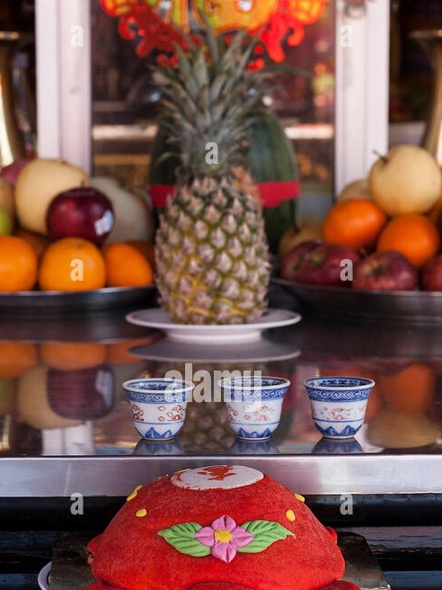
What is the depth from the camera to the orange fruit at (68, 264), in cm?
224.2
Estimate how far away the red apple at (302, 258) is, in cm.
227.1
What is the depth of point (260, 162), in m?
2.516
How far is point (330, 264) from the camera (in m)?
2.203
